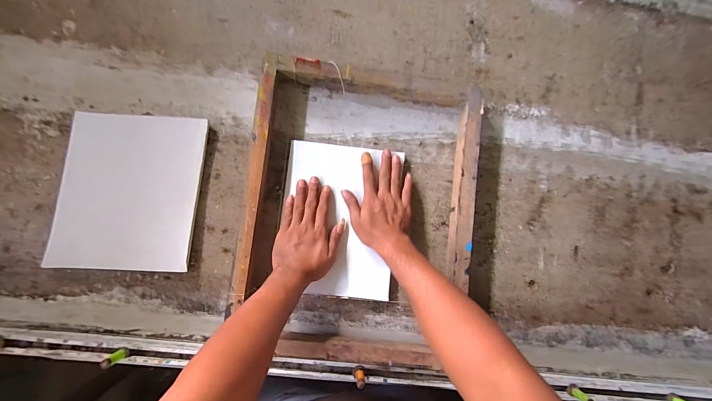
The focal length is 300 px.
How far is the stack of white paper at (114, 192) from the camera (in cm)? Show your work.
Edges: (41, 266), (207, 120)
True size ≈ 38.4 cm
Size in the image = √((207 − 41)² + (266 − 120)²) = 221 px
Distance = focal length × true size ÷ size in the image = 300 × 38.4 ÷ 221 = 52.1 cm
